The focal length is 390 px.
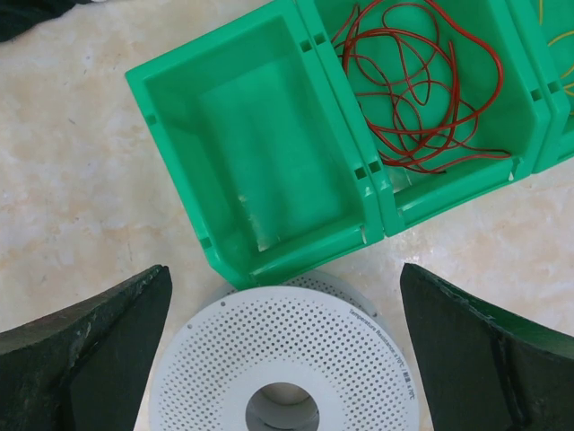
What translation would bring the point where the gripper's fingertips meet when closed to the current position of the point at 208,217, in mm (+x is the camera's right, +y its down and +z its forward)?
(-52, -20, 113)

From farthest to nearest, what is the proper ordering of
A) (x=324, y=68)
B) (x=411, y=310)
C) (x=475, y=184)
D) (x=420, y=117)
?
(x=420, y=117), (x=475, y=184), (x=324, y=68), (x=411, y=310)

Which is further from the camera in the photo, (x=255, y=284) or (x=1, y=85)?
(x=1, y=85)

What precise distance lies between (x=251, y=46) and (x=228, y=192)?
0.382 ft

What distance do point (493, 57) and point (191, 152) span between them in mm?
219

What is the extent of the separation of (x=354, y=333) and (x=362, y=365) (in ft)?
0.08

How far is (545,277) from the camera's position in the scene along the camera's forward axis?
328mm

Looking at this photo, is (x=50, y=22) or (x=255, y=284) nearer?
(x=255, y=284)

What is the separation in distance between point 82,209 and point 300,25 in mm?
244

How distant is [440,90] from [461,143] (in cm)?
5.0

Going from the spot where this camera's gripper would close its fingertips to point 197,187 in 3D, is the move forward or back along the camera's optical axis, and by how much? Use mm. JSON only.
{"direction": "forward", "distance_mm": 116}

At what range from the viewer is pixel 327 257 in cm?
30.4

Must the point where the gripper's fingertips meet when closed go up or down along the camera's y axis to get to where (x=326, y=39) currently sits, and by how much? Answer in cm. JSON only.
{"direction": "up", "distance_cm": 13.4}

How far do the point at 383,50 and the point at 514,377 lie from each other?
29.8 cm

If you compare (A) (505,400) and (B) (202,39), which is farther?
(B) (202,39)

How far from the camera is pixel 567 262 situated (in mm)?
326

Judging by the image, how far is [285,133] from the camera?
32.9cm

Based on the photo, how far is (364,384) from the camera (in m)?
0.28

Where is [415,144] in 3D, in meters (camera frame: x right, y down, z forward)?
(0.107, -0.059, 0.321)

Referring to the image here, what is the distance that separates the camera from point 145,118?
0.814ft

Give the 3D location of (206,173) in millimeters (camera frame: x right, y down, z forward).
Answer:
(-60, -31, 294)

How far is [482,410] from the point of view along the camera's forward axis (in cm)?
8.6

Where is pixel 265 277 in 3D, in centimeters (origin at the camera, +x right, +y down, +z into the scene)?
(-1.6, 4.7, 29.8)

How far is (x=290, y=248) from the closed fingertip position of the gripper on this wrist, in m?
0.16

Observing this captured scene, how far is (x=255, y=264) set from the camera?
0.30 m

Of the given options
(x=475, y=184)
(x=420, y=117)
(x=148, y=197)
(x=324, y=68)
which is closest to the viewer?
(x=324, y=68)

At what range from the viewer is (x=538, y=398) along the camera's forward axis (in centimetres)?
6.6
